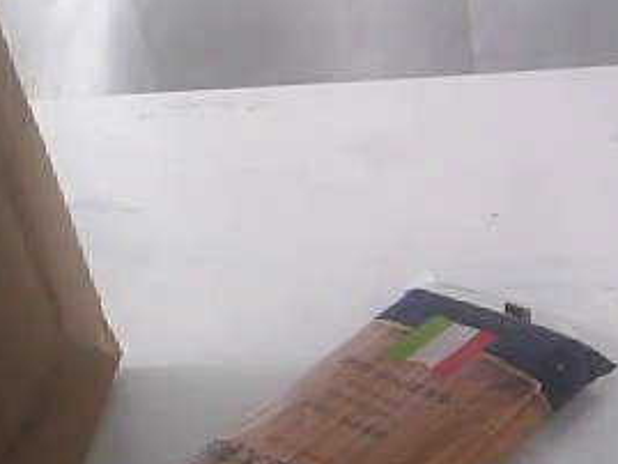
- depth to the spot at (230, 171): 0.645m
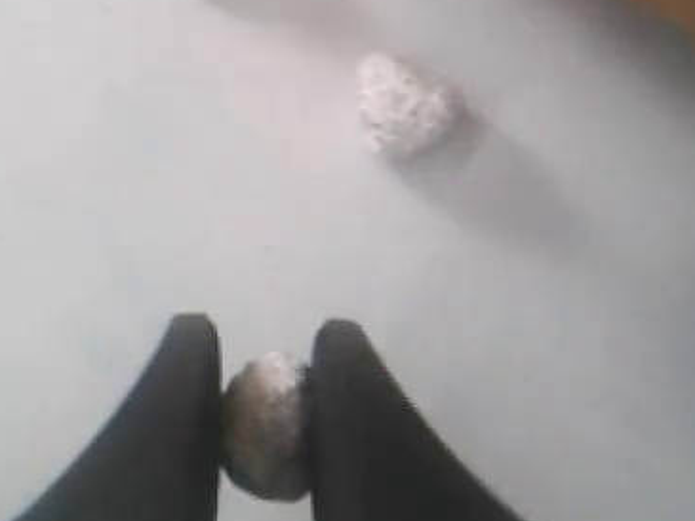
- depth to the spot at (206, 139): 0.178m
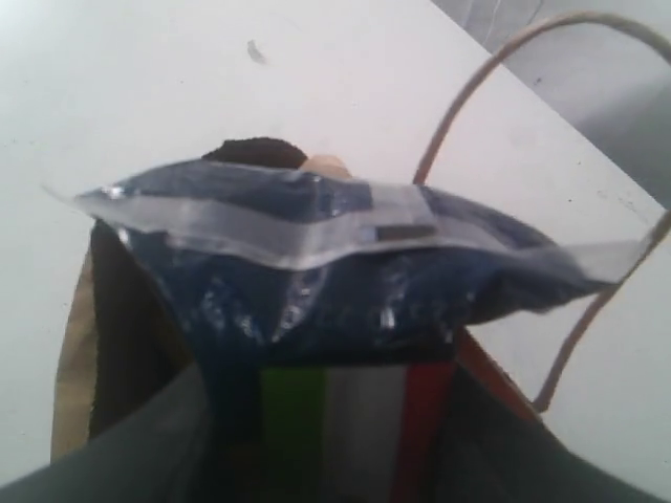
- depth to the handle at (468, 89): 0.529m
